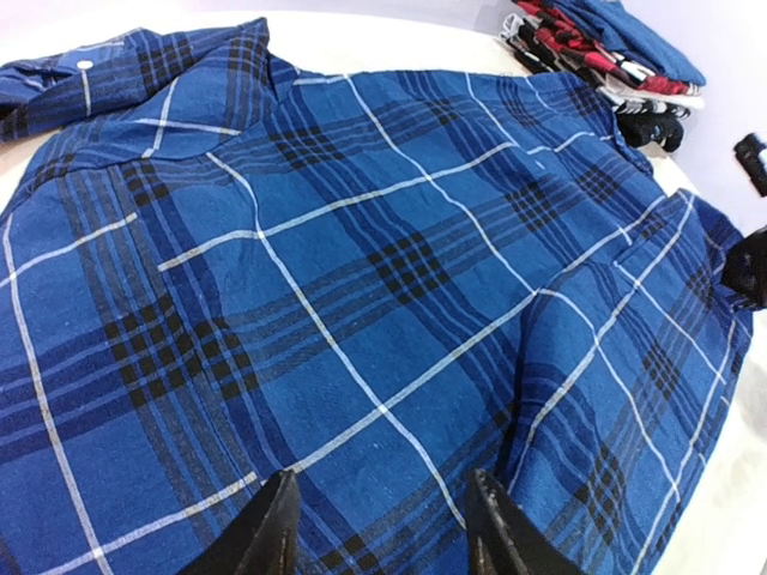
What's the spacing between the jaw tips and the plaid cloth at pixel 344,280 in centimeters? No need to be exact.
Right now, the plaid cloth at pixel 344,280 is 12 cm from the gripper tips.

